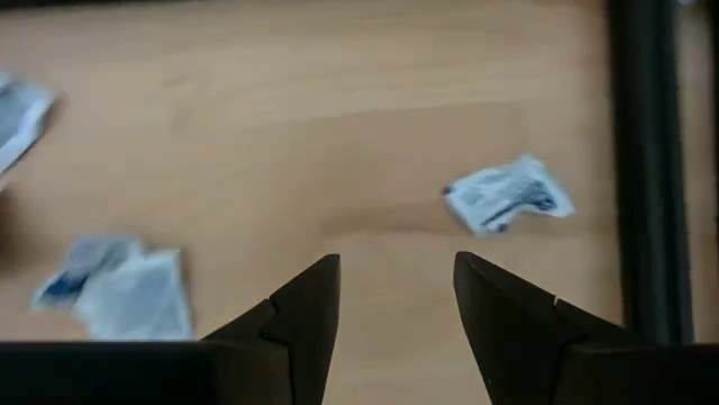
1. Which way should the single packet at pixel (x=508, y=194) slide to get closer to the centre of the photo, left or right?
left
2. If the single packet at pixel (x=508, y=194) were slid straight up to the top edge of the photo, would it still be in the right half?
yes
